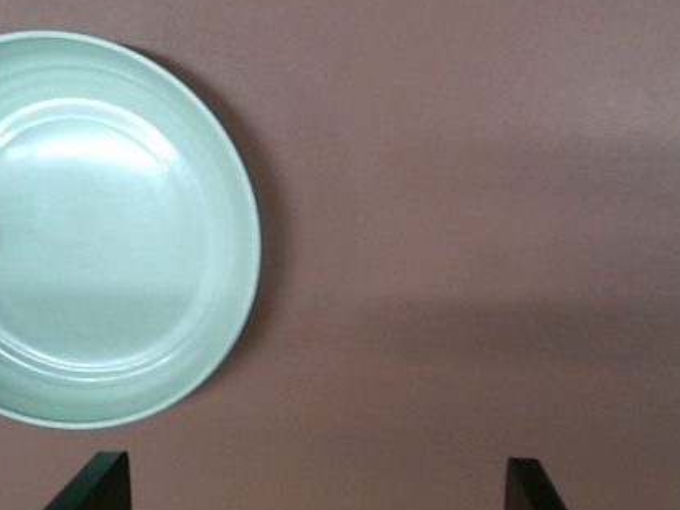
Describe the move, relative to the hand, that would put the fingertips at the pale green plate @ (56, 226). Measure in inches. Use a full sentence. Relative to the jaws and in their own frame, the pale green plate @ (56, 226) is 5.8 inches to the left, 2.4 inches up and 6.9 inches forward.
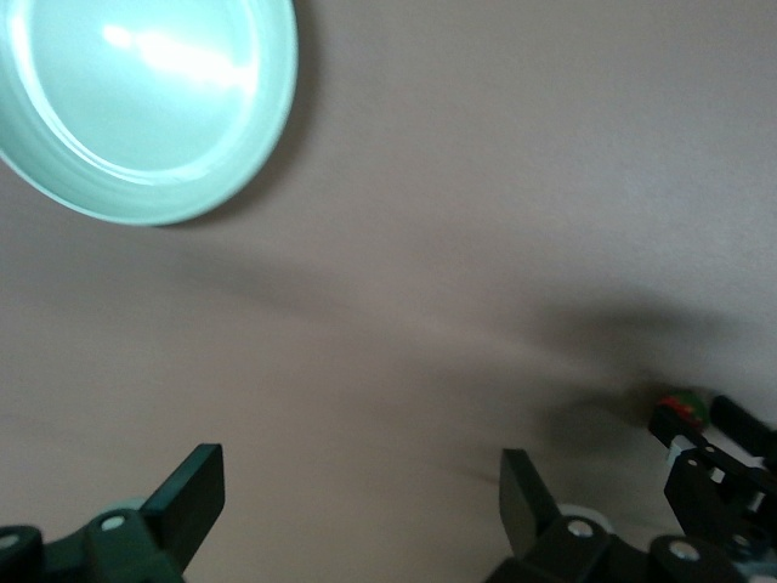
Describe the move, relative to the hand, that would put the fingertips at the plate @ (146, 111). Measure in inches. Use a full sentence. Relative to the jaws and in their own frame, the plate @ (146, 111) is 5.4 inches to the left, 6.4 inches up and 5.2 inches forward.
